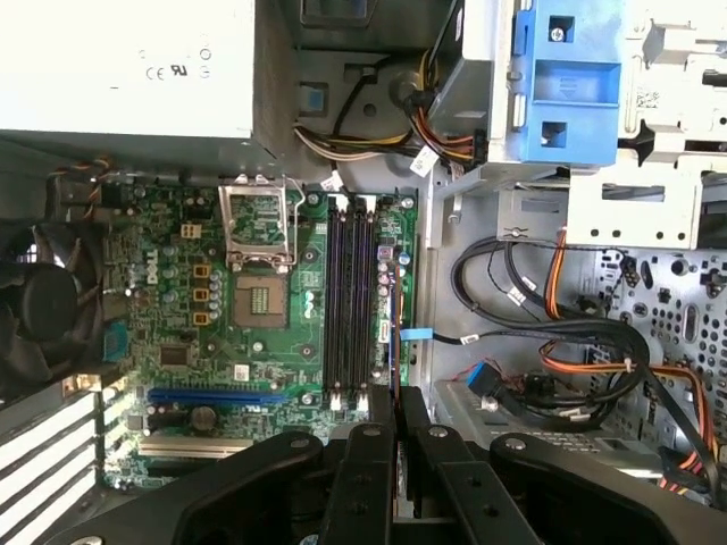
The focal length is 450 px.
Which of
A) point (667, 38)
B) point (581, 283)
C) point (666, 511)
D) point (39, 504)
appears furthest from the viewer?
point (581, 283)

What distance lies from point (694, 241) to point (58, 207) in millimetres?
353

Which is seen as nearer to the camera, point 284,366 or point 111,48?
point 111,48

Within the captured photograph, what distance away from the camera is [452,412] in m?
0.31

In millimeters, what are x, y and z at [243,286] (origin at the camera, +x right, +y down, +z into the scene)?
(-93, 7, 345)

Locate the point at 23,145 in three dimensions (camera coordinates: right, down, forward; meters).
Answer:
(-0.178, -0.069, 0.232)

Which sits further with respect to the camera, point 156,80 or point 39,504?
point 39,504

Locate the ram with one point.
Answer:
(397, 342)

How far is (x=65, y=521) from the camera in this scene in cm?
32.0

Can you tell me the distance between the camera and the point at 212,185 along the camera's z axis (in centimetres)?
34.8

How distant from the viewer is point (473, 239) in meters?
0.36

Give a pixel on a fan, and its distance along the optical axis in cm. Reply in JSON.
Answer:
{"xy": [40, 308], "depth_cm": 24.1}

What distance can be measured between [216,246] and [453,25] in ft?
0.73

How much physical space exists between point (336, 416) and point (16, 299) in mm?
226

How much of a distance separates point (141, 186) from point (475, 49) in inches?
10.35

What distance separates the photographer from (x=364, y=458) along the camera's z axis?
0.319ft

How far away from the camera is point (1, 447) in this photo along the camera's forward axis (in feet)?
0.85

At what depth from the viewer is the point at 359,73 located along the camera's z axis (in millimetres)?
343

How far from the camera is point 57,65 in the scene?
19.4 centimetres
